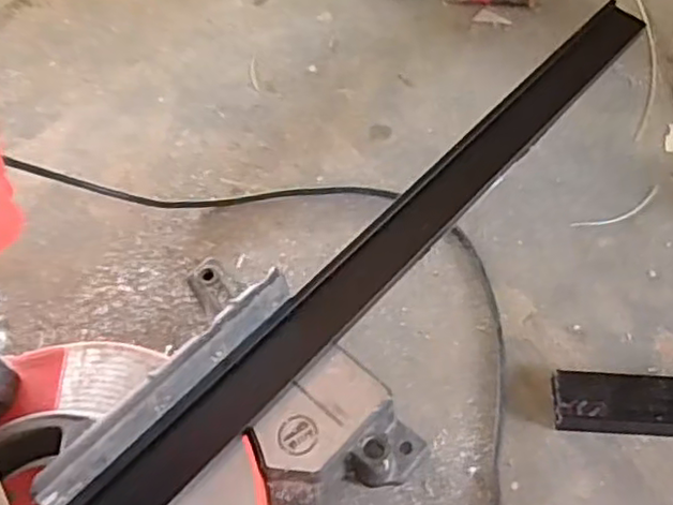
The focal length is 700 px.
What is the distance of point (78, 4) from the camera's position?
83.5 cm

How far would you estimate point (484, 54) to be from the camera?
0.781m

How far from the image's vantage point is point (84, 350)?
540mm

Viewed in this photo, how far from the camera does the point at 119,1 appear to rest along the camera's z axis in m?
0.836

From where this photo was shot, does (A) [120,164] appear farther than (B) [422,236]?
Yes

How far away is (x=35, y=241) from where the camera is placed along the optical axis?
672 mm

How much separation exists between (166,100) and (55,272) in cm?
21.9

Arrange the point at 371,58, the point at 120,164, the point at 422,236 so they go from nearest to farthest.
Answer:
the point at 422,236
the point at 120,164
the point at 371,58

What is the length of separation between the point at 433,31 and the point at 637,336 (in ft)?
1.376

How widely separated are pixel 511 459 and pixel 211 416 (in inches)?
9.31

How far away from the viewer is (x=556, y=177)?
68.8 centimetres

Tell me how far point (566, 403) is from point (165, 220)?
15.62 inches

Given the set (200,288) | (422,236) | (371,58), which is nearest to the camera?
(422,236)

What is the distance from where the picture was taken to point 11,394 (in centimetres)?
51.3

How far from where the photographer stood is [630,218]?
2.155ft

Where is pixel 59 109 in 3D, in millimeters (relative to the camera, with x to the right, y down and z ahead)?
(-289, -152, 762)

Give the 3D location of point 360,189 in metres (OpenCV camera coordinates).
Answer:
(0.026, -0.063, 0.689)

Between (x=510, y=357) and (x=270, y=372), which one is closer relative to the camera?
(x=270, y=372)

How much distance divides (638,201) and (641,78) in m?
0.174

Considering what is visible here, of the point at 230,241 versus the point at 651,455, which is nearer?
the point at 651,455

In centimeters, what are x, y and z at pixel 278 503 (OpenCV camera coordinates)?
(-3.9, 17.3, 49.8)

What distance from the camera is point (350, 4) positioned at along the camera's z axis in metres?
0.824

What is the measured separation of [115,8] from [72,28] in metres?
0.054
